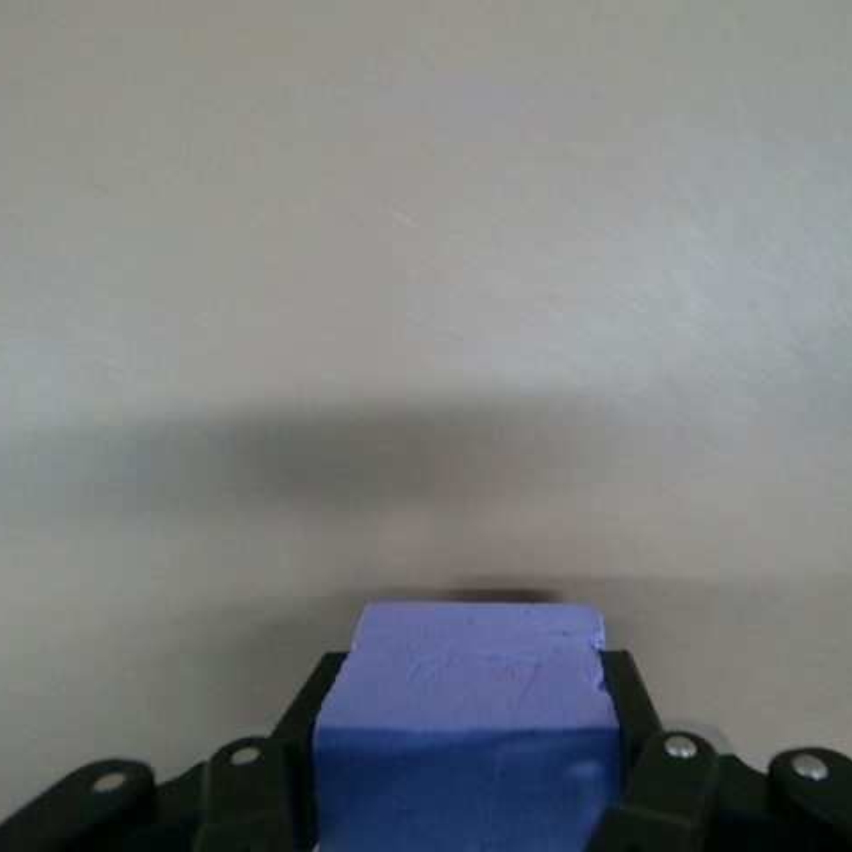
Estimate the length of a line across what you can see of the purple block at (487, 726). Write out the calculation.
Real size ≈ 5.4 cm
Edge pixels: (316, 726), (616, 726)
Size in the image = 616 − 316 = 300 px
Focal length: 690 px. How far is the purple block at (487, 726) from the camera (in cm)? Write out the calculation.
Distance from the camera = focal length × real size / size in the image = 690 × 5.4 / 300 = 12.4 cm
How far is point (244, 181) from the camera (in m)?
0.19
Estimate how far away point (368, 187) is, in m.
0.19
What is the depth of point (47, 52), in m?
0.19
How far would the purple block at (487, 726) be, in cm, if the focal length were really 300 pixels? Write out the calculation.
Distance from the camera = focal length × real size / size in the image = 300 × 5.4 / 300 = 5.4 cm
